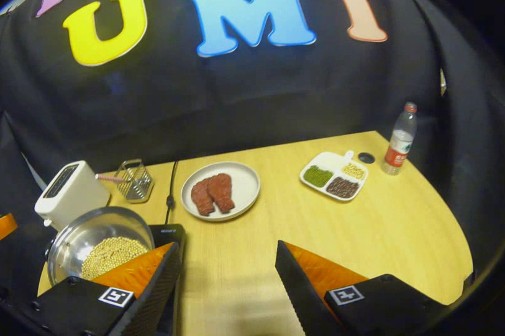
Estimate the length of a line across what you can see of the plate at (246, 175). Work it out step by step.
Actual size ≈ 21.1 cm
Edge pixels: (180, 191), (259, 191)
Apparent size = 259 - 180 = 79 px
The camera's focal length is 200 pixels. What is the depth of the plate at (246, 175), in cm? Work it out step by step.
Distance from the camera = focal length * actual size / apparent size = 200 * 21.1 / 79 = 53.4 cm
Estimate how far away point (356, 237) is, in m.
0.323
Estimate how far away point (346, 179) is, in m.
0.442
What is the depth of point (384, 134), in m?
0.618
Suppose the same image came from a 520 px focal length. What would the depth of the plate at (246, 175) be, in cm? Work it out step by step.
Distance from the camera = focal length * actual size / apparent size = 520 * 21.1 / 79 = 138.9 cm
